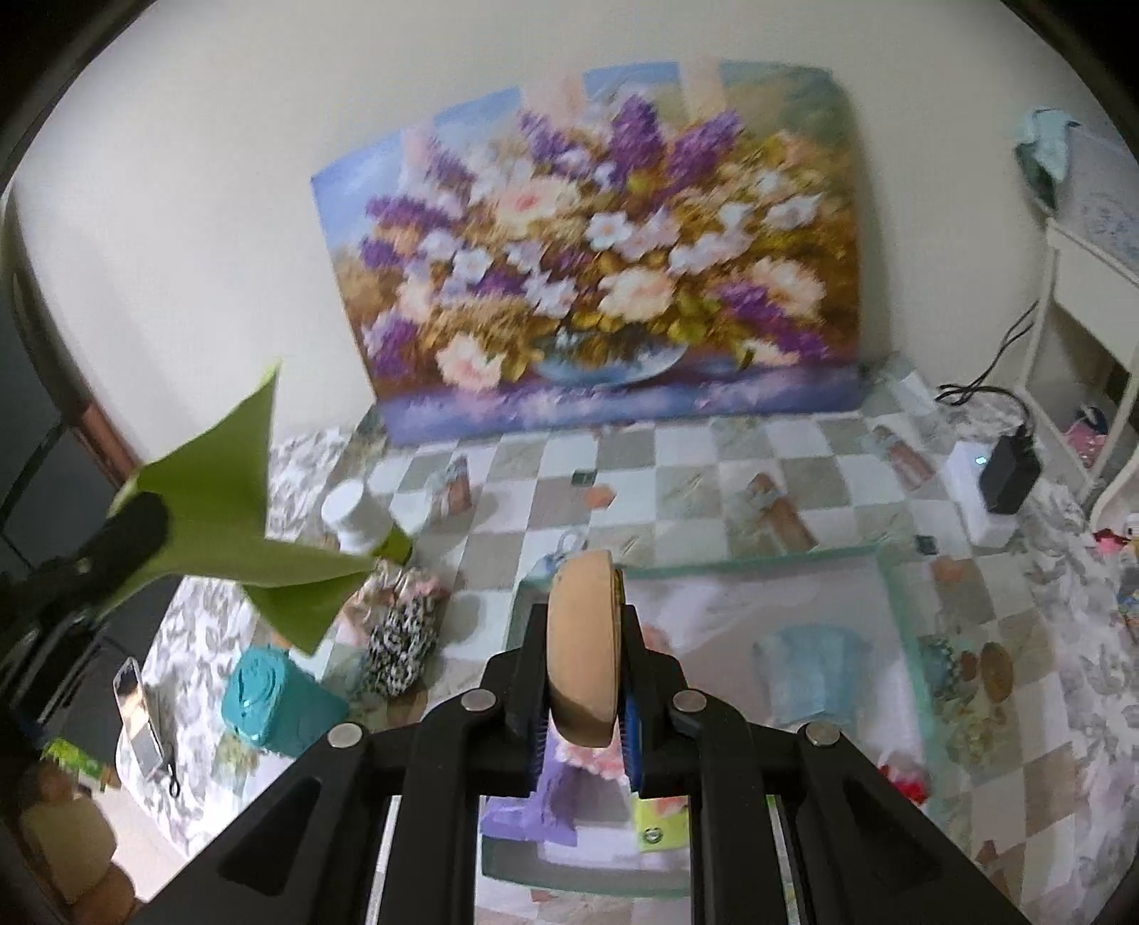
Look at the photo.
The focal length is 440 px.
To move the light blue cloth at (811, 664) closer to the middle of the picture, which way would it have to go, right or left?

left

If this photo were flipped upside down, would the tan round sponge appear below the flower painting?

no

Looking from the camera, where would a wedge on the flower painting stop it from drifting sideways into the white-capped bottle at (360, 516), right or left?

left

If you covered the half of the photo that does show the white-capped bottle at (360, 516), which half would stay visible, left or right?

right

